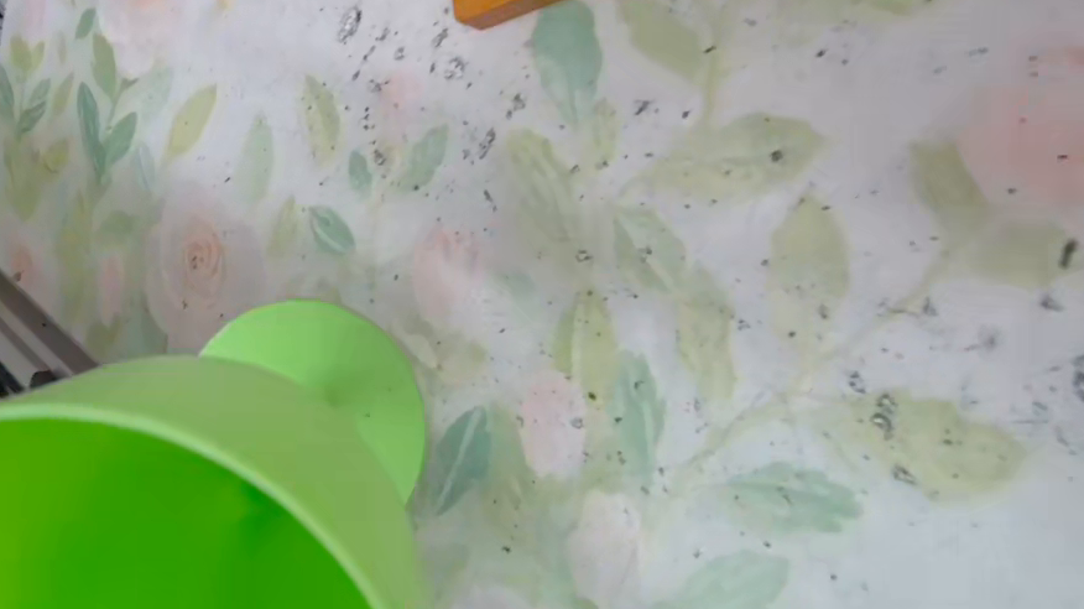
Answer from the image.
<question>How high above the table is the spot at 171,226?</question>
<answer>around 0.0 cm</answer>
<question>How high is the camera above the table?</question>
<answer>around 29.4 cm</answer>
